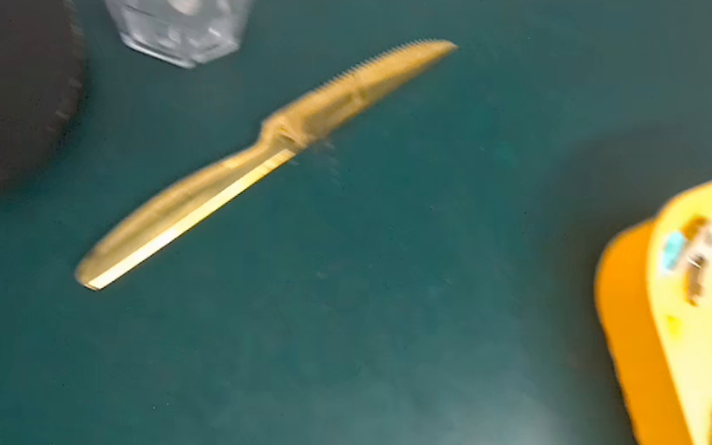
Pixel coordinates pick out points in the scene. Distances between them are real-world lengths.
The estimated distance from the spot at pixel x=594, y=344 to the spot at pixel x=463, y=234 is 0.099 meters.
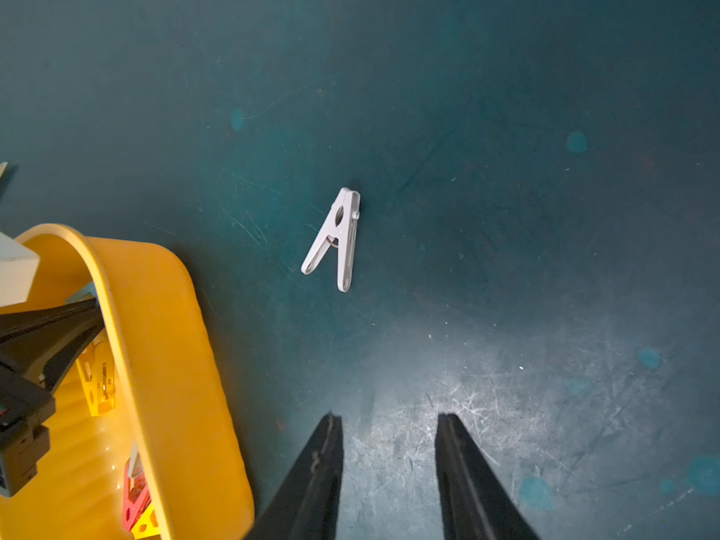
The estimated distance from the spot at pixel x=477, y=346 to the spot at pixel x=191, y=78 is 0.266 meters.
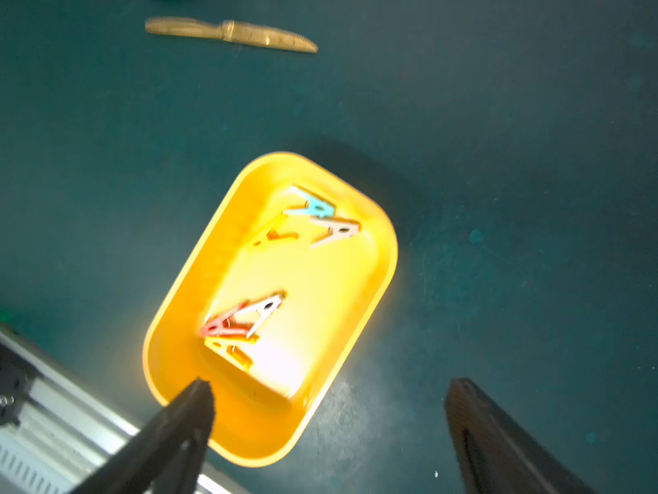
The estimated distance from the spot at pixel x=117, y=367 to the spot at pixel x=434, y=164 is 0.430 meters.
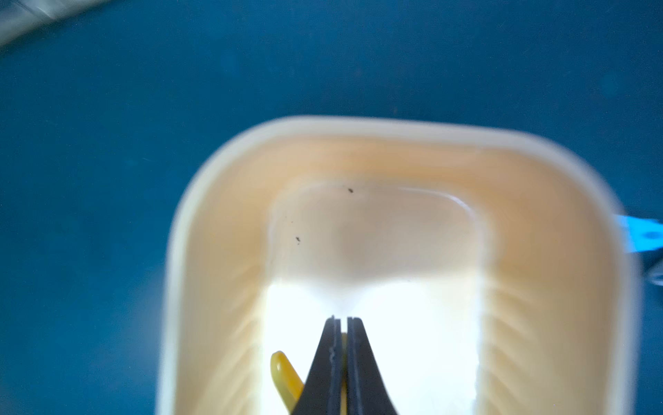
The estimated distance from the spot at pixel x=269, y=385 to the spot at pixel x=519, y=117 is 0.228 meters.
